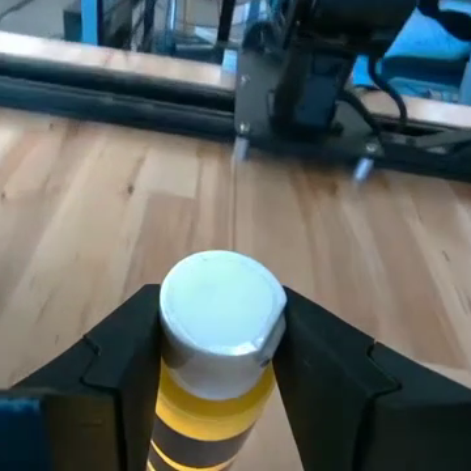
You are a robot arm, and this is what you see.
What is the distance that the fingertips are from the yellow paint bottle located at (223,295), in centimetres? ~2.3 cm
